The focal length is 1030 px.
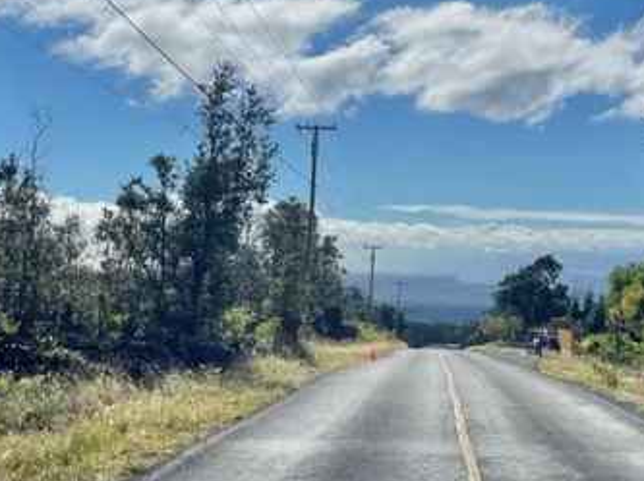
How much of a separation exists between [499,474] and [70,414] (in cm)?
819

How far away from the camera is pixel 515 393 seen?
2835cm

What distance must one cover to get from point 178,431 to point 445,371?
2206 centimetres

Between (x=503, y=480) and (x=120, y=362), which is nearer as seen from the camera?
(x=503, y=480)

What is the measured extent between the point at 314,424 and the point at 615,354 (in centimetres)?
3902

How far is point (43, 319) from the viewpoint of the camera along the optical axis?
96.4ft

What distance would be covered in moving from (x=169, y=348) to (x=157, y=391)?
28.0 feet

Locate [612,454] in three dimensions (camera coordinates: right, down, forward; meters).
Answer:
(4.49, 3.33, 15.82)

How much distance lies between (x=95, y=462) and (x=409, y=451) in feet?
15.3

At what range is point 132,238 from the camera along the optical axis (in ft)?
126

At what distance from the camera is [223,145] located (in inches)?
1554

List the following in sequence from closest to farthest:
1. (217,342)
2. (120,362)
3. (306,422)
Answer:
(306,422), (120,362), (217,342)

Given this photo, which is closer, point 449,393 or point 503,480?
point 503,480

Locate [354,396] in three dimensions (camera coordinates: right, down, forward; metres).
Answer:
(0.87, 3.93, 26.43)

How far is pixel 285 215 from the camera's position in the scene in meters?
72.8

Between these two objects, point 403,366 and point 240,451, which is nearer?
point 240,451

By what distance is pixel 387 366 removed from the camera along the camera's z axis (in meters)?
44.9

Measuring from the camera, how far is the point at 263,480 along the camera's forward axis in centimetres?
1322

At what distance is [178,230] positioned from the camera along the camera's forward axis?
39.1m

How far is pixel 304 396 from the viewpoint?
26.6 metres

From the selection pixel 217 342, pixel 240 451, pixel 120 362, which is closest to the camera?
pixel 240 451

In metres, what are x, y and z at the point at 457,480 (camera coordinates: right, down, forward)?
(1.74, 3.05, 13.27)

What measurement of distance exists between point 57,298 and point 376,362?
21.9 meters
